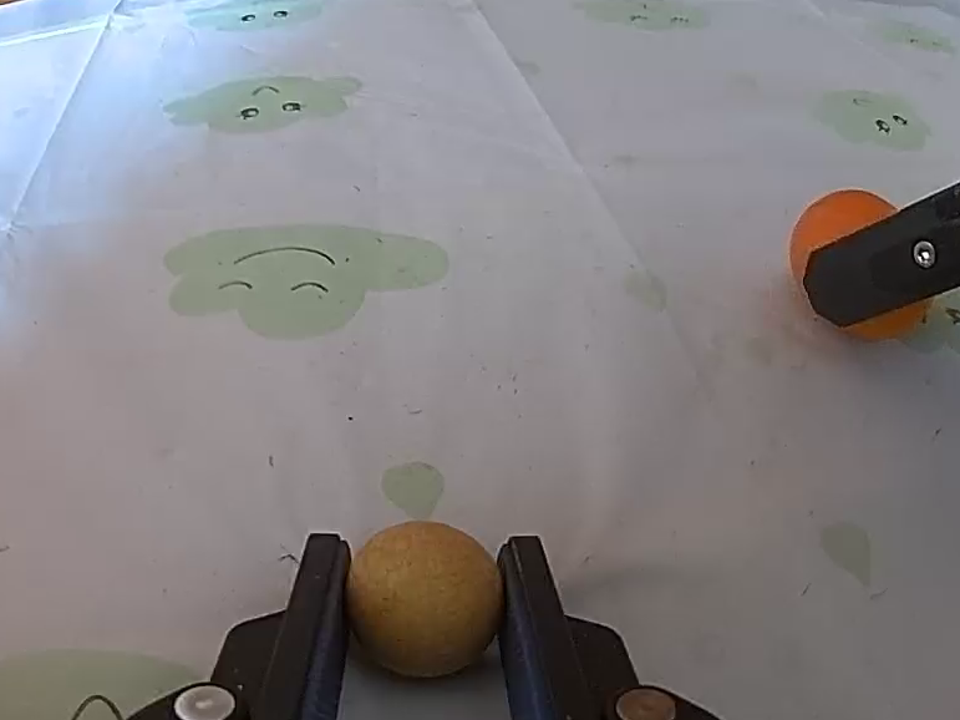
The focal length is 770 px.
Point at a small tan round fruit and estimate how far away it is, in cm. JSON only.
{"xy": [421, 579], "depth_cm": 10.4}
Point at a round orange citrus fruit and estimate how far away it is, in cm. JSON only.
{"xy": [836, 214], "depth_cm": 16.2}
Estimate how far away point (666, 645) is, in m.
0.12
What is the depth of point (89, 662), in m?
0.11
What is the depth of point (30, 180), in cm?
21.9
